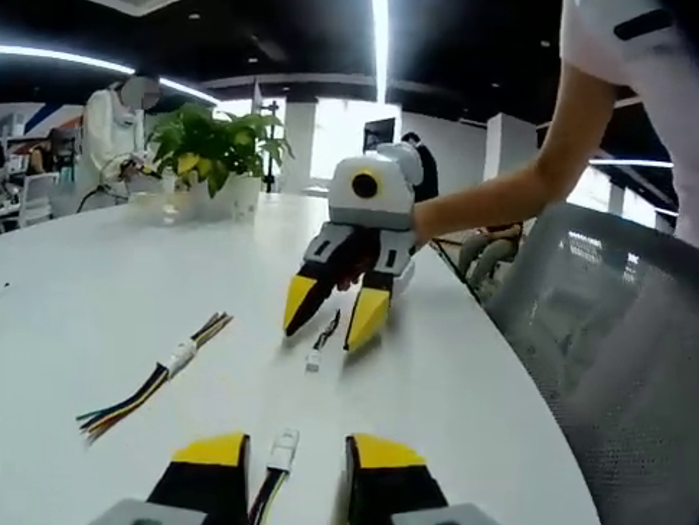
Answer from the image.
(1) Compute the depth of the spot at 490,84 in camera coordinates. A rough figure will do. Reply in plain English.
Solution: The spot at 490,84 sits 3.56 m from the camera.
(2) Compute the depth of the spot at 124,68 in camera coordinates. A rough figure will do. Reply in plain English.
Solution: The spot at 124,68 sits 2.87 m from the camera.
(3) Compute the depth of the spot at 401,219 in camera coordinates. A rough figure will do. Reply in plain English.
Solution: The spot at 401,219 sits 0.27 m from the camera.
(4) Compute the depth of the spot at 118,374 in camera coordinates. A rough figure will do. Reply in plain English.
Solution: The spot at 118,374 sits 0.14 m from the camera.
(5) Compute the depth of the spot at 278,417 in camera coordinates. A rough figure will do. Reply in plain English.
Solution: The spot at 278,417 sits 0.14 m from the camera.
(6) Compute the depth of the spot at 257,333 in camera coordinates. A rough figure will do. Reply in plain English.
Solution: The spot at 257,333 sits 0.22 m from the camera.
